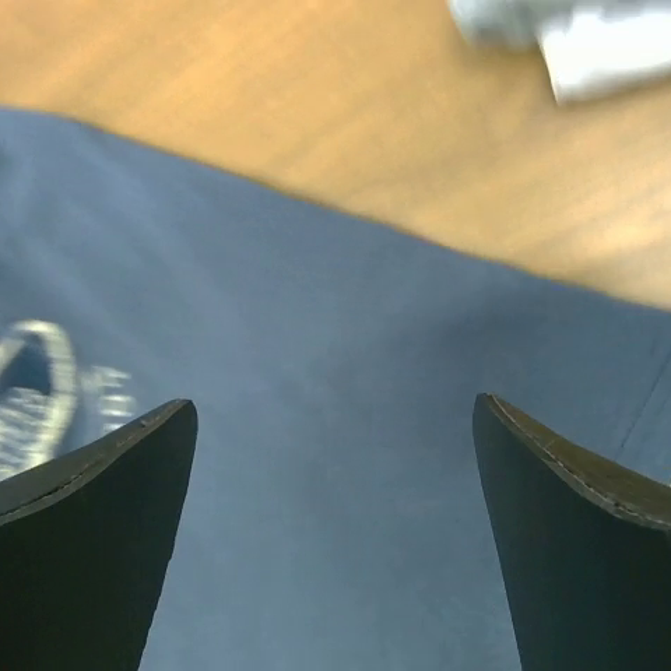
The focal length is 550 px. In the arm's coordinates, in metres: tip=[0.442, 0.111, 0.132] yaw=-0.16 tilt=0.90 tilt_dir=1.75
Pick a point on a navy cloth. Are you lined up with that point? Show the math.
Navy cloth: at (95, 278)
Spot straight below the gripper: (431, 372)
Gap right in the image ≈ -0.191 m
Gap up in the image ≈ 0.047 m
Image right, in the arm's axes = (cos(yaw), sin(yaw)) = (cos(-0.16), sin(-0.16)) = (0.987, -0.159)
Image up, in the arm's axes = (-sin(yaw), cos(yaw)) = (0.159, 0.987)
Move = gap right × image right + gap up × image up = -0.191 × (0.987, -0.159) + 0.047 × (0.159, 0.987) = (-0.181, 0.077) m
Target = tip + move = (0.442, 0.111) + (-0.181, 0.077) = (0.261, 0.188) m
Length of the move = √((-0.181)² + 0.077²) = 0.197 m
Lined up (within 0.02 m)? 0.197 ≥ 0.02, so no
